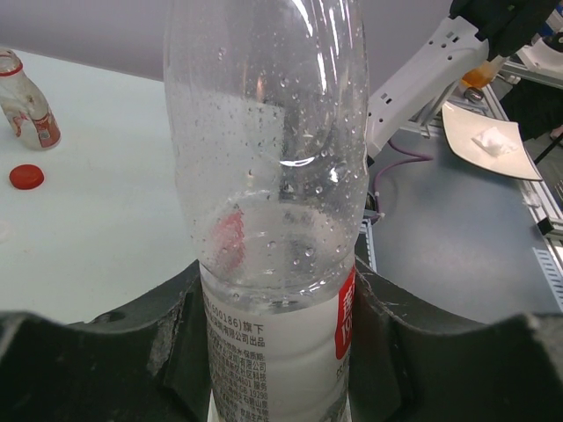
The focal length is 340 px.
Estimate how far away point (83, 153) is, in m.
0.544
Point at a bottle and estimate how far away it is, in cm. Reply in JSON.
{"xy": [266, 75], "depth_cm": 7.8}
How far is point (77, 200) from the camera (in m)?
0.493
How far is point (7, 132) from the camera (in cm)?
53.6
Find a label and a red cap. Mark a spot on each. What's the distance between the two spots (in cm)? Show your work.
Label: at (280, 365), depth: about 8.6 cm
Red cap: at (26, 176), depth: about 48.5 cm
Difference in the image plane: about 37.8 cm
Depth difference = 48.5 - 8.6 = 39.9 cm
Total distance = sqrt(difference in the image plane^2 + depth difference^2) = sqrt(37.8^2 + 39.9^2) = 55.0 cm
